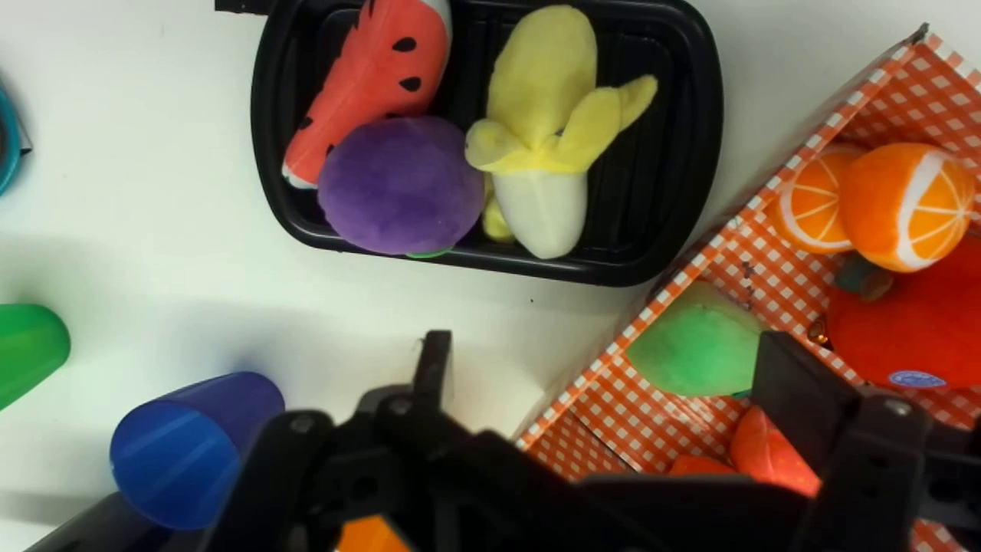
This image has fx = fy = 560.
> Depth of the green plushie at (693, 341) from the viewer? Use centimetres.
~29 centimetres
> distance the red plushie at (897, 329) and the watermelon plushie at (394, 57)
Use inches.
~11 inches
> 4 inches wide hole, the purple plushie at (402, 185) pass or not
yes
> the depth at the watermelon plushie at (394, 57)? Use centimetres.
~28 centimetres
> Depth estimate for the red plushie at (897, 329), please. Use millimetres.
~262 millimetres
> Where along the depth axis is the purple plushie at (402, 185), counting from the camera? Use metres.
~0.27 metres
